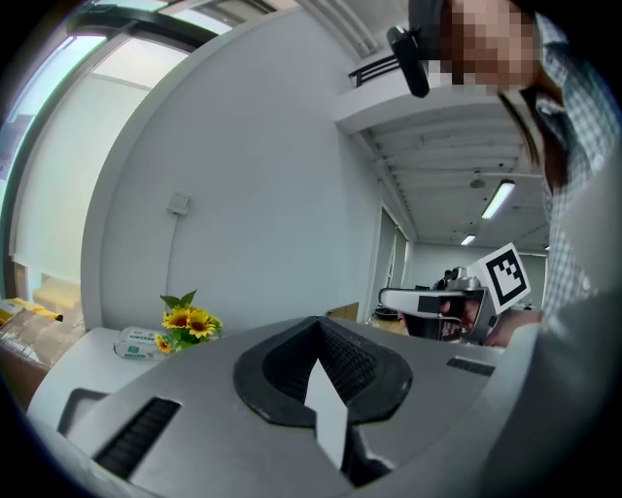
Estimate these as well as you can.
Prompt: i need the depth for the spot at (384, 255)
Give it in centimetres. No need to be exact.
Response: About 272 cm.

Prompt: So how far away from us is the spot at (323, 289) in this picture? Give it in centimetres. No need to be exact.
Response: I'd say 110 cm.

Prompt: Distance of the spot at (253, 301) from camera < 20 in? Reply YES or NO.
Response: NO

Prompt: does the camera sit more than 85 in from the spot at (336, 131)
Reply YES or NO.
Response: NO

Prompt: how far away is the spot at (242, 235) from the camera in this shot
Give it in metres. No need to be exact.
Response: Its depth is about 0.65 m.

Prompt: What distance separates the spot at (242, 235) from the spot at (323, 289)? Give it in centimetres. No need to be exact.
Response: roughly 72 cm

